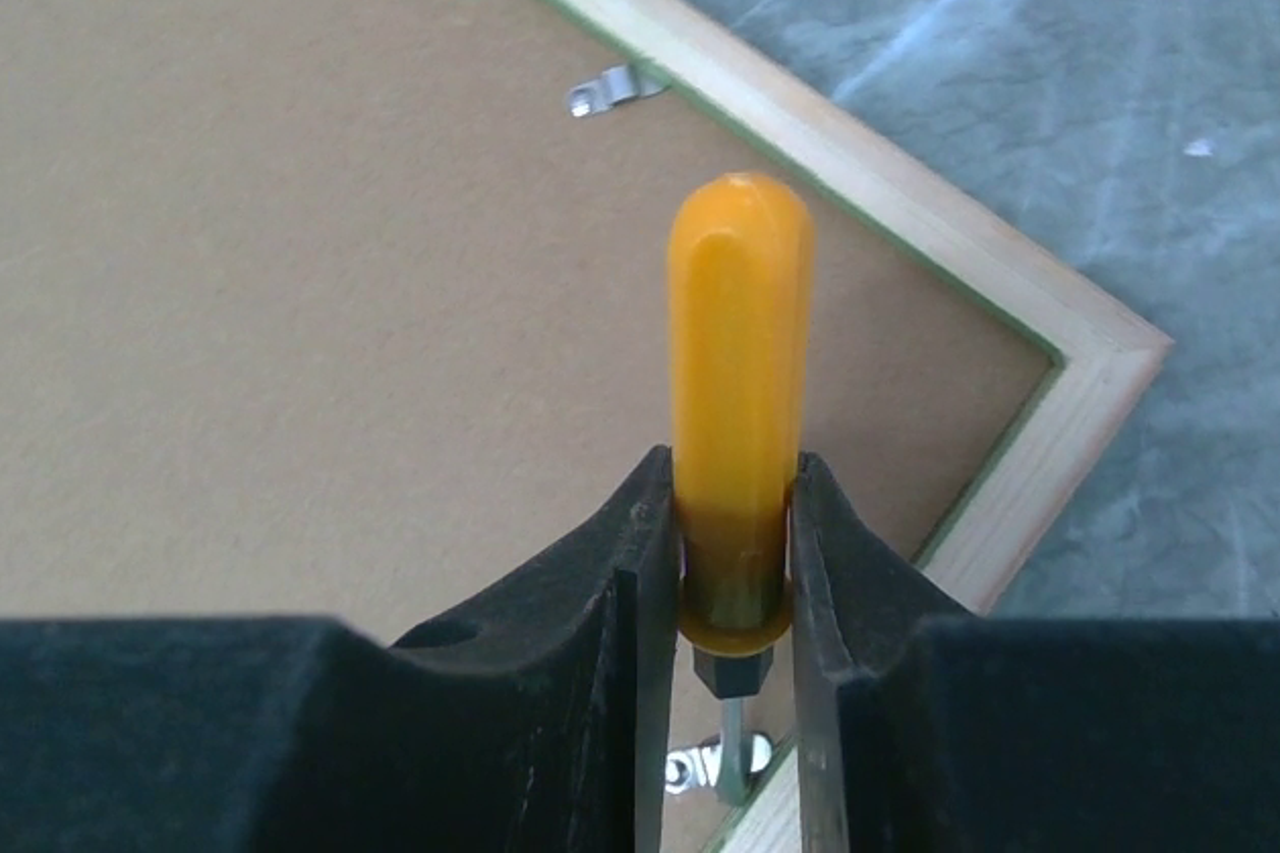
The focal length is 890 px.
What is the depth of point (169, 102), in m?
0.209
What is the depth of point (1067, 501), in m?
0.190
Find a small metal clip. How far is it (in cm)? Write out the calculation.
Position in the image: (621, 84)
Edges: (566, 104), (649, 75)
Size in pixels = √((649 − 566)² + (104 − 75)²) = 88 px
Actual size ≈ 2.0 cm
Depth = focal length × actual size / size in pixels = 890 × 2.0 / 88 = 20.2 cm
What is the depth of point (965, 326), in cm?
19.5
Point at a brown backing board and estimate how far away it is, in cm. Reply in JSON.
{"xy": [279, 365], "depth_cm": 20.1}
